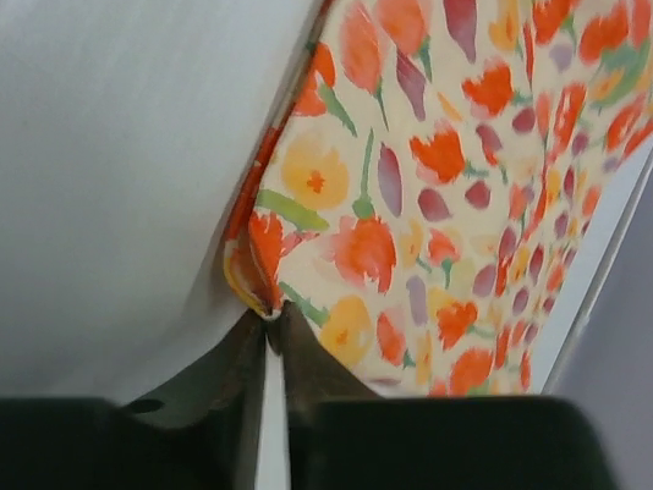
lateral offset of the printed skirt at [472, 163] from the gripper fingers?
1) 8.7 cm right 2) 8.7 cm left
1
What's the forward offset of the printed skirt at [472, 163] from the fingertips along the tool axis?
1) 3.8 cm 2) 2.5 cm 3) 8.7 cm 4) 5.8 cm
3
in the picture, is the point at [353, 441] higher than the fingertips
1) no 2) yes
1
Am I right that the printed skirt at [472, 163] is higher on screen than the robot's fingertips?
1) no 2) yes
2
